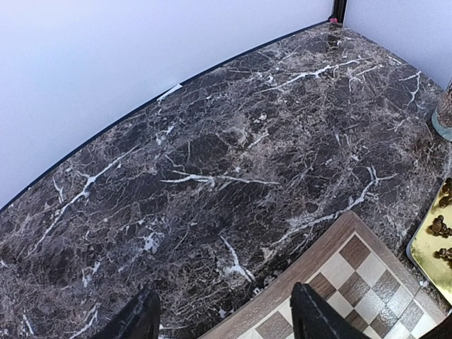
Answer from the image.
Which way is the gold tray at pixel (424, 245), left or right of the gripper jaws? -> right
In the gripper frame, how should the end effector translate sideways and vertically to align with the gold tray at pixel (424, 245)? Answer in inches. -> right by 11.2 inches, then down by 4.3 inches
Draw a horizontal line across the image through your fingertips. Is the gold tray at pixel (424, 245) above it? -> yes
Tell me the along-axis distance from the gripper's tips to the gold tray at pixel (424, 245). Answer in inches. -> 4.7 inches
